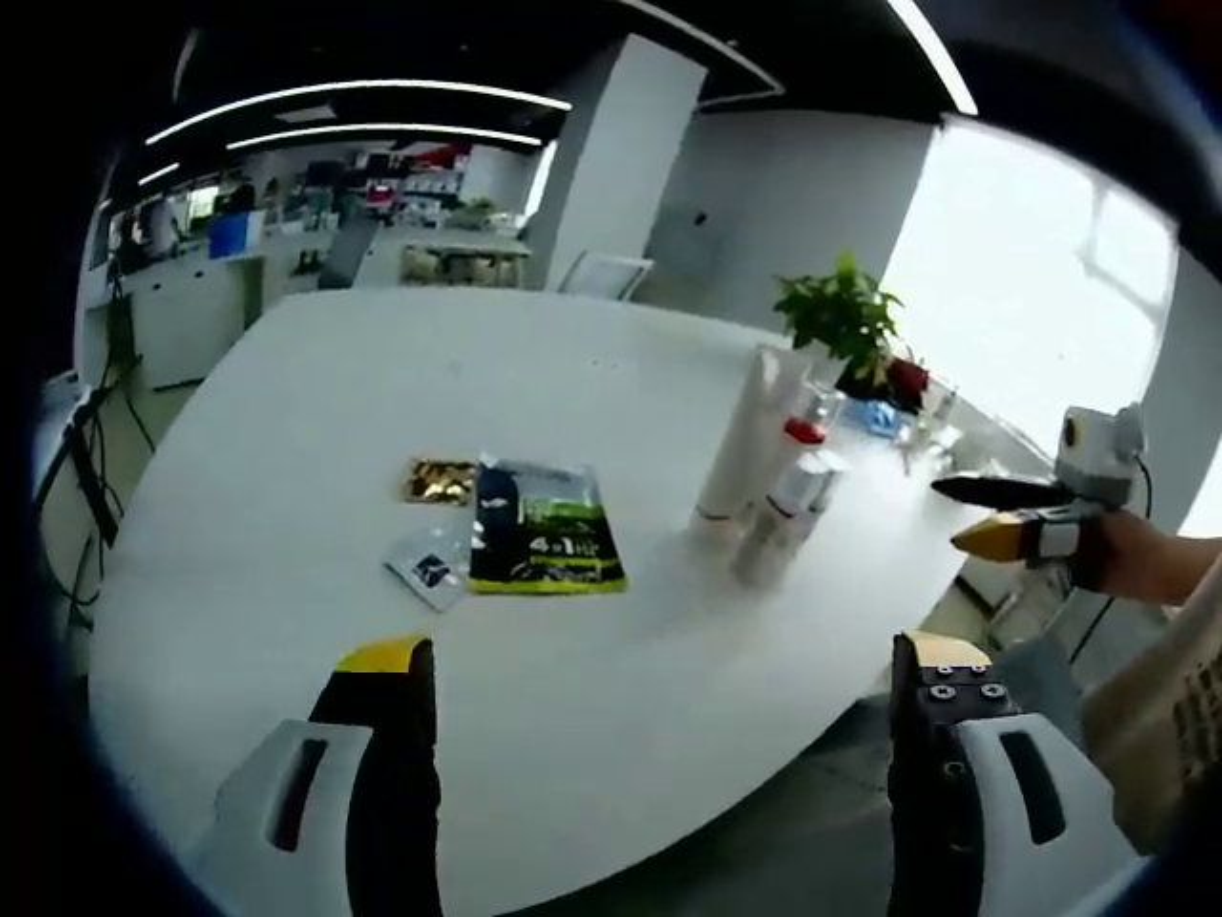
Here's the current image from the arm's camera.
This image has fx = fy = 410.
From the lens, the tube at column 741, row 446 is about 312 mm away.
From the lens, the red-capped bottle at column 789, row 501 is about 291 mm away.
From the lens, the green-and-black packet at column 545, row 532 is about 319 mm away.
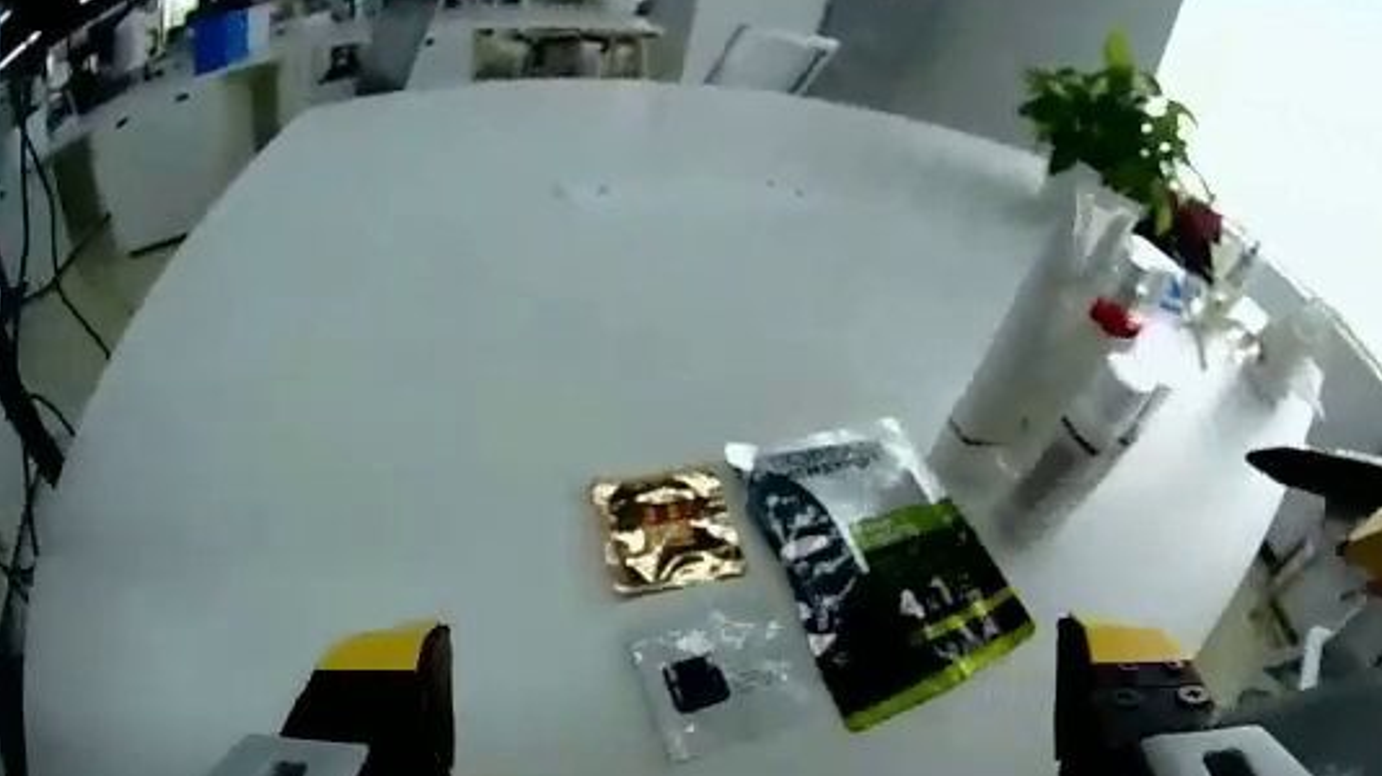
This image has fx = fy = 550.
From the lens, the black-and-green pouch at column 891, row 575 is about 250 mm away.
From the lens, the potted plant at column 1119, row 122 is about 683 mm away.
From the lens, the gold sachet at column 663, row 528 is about 249 mm away.
